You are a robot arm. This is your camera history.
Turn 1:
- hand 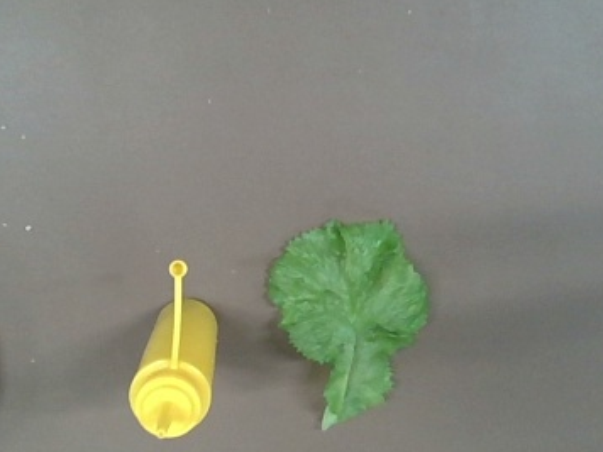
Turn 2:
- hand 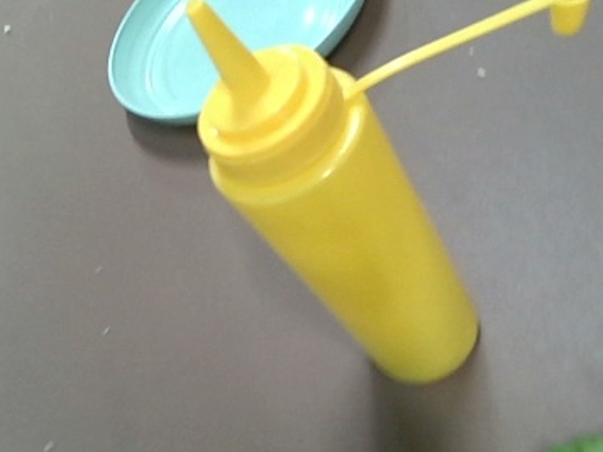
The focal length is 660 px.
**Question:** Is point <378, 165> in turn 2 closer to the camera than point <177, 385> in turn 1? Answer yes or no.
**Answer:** yes

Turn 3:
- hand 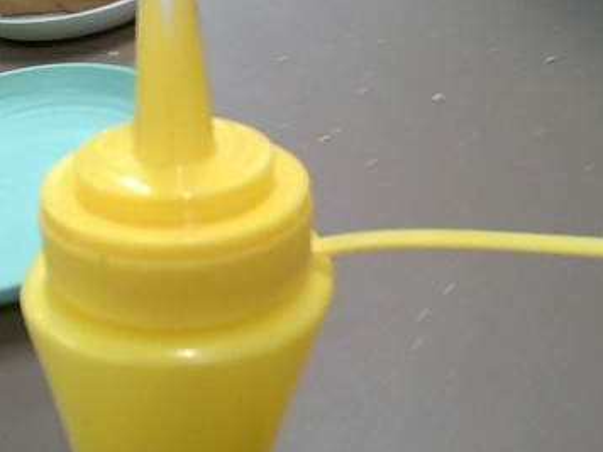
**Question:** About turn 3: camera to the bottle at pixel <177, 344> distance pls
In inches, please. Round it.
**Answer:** 3 inches

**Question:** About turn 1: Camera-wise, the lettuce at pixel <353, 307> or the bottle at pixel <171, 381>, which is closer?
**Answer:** the bottle

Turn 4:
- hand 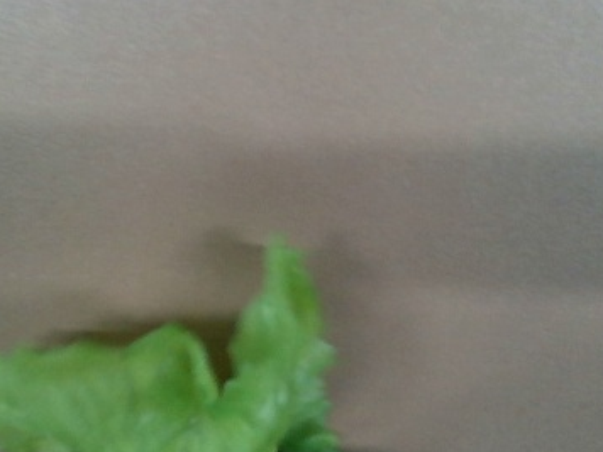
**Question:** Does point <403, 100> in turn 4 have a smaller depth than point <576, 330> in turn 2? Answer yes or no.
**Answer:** yes

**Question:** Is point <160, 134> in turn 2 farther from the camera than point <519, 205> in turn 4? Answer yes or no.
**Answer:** yes

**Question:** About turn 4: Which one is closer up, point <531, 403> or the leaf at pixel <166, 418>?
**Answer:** the leaf at pixel <166, 418>

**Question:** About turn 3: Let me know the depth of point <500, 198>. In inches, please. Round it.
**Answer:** 13 inches

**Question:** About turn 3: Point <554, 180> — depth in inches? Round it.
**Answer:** 14 inches

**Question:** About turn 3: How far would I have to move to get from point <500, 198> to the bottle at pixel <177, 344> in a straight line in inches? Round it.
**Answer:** 11 inches

